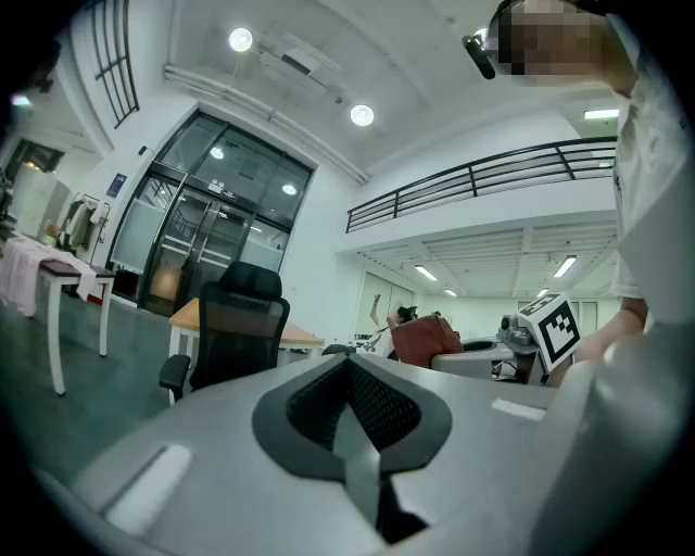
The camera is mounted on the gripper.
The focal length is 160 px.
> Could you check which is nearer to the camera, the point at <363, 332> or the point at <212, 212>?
The point at <212, 212>.
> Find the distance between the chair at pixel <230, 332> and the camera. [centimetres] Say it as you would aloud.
Seventy-two centimetres.
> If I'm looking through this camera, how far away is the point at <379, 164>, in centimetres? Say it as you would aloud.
Three hundred ninety-three centimetres.
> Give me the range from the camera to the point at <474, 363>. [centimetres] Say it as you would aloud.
Fifteen centimetres.
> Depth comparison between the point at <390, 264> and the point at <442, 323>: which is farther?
The point at <390, 264>.
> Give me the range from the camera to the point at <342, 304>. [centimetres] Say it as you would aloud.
Four hundred thirteen centimetres.
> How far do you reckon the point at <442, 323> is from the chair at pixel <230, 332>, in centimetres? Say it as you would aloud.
Ninety-two centimetres.
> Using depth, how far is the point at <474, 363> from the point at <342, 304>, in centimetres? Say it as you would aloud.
Four hundred four centimetres.
